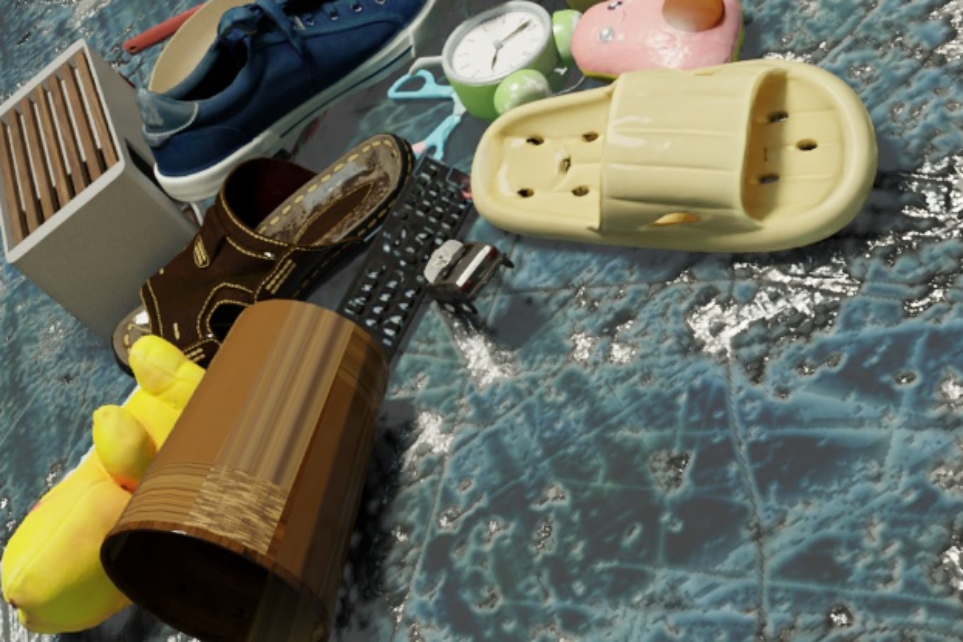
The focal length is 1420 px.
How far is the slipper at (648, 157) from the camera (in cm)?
80.8
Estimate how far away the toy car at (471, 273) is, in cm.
85.4
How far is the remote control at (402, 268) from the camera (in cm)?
91.5
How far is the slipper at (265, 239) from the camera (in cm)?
98.8
